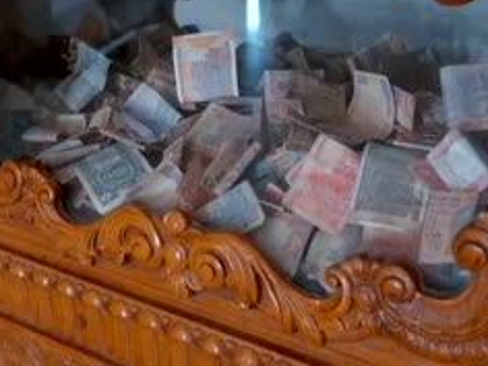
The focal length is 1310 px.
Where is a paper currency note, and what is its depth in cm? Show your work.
Position in the image: (323, 185)
Endpoints: (315, 224), (333, 141)
Size in the image = √((333 - 315)² + (224 - 141)²) = 85 px
True size ≈ 6.9 cm
Distance from the camera = focal length × true size / size in the image = 1310 × 6.9 / 85 = 106.3 cm
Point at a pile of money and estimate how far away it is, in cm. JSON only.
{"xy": [282, 141], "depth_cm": 114.3}
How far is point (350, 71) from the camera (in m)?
1.157
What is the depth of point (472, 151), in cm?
98.9
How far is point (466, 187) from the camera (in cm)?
98.3
